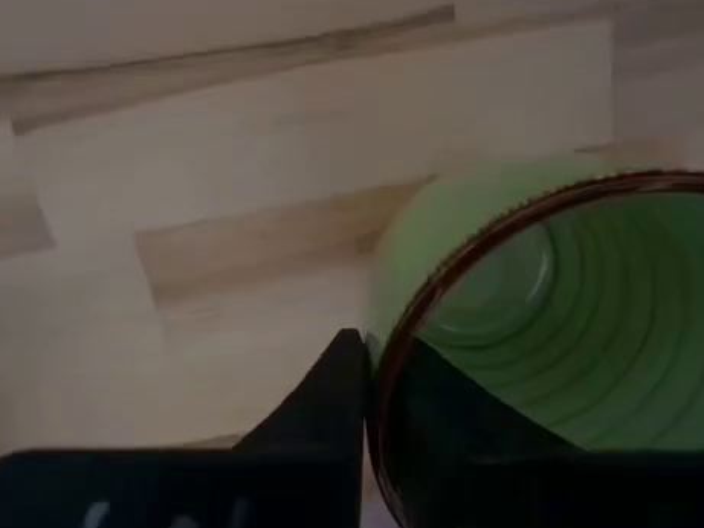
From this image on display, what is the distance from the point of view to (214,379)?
0.653ft

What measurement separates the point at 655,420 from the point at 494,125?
0.11 m

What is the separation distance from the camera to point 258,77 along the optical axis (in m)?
0.17

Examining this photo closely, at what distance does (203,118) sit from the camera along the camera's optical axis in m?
0.17

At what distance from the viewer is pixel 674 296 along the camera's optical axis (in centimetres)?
12.5

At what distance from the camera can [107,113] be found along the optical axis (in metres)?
0.17

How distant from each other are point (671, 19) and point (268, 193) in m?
0.15

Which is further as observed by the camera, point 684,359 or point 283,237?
point 283,237

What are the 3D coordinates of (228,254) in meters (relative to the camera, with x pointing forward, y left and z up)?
(0.183, 0.046, 0.004)

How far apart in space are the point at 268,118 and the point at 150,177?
47mm

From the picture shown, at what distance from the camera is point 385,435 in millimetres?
86

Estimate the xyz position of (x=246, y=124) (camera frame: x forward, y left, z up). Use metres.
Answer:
(0.170, 0.037, 0.048)

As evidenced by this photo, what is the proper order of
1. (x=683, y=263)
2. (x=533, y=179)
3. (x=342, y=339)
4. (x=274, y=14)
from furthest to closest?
(x=533, y=179) → (x=274, y=14) → (x=683, y=263) → (x=342, y=339)

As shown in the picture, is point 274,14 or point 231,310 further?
point 231,310

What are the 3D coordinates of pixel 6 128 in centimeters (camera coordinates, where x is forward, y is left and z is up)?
(16.5, 11.9, 4.7)

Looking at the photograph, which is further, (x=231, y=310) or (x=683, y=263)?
(x=231, y=310)

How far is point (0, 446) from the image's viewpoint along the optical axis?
20.2cm

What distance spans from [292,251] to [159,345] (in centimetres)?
6.6

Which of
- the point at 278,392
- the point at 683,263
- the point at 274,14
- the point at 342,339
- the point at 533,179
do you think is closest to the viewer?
the point at 342,339

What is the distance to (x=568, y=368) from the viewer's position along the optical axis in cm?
14.5

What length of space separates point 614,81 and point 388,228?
0.304 feet

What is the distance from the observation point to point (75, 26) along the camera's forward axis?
15.7 cm

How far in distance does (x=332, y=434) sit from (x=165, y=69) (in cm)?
14.6
